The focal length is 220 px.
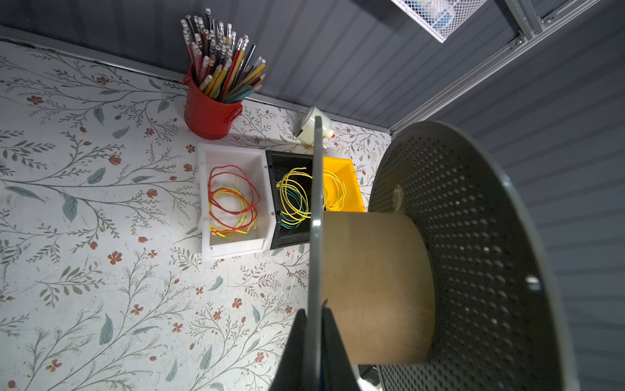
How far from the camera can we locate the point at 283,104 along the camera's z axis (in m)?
0.618

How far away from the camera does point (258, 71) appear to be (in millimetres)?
388

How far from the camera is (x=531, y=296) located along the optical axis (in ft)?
0.218

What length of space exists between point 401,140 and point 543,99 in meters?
0.733

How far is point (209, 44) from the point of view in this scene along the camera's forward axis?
1.062 ft

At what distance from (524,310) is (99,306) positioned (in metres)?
0.445

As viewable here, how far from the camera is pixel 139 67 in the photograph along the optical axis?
1.422 ft

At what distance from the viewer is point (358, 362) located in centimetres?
11.2

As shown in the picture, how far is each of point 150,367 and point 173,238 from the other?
173 mm

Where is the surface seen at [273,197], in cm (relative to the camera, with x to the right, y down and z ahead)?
(-7.5, 0.2, 41.5)

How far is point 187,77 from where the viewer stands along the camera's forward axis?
38.4 cm

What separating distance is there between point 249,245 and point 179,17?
409 mm

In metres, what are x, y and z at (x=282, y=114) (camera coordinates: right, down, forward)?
(-0.084, -0.208, 0.601)

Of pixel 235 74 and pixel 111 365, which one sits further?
pixel 235 74

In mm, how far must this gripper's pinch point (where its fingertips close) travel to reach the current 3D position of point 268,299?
371

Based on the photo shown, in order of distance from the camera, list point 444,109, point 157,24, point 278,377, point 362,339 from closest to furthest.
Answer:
point 278,377, point 362,339, point 157,24, point 444,109

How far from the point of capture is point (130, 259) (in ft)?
1.103

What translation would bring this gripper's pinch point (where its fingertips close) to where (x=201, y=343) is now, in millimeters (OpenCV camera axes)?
(-178, 169, 256)

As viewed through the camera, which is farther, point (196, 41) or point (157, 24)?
point (157, 24)

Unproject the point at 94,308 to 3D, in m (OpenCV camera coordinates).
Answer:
(-0.300, 0.144, 0.300)

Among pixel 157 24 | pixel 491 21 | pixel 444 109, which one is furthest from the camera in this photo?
pixel 444 109

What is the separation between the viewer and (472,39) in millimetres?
583

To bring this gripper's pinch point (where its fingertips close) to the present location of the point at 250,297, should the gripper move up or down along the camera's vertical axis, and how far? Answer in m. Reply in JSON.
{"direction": "down", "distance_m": 0.127}

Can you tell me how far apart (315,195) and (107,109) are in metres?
0.492

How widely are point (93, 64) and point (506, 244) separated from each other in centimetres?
60.5

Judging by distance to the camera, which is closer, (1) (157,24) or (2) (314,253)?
(2) (314,253)

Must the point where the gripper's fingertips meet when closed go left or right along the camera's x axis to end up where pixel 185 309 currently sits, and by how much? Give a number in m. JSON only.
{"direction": "left", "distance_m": 0.205}
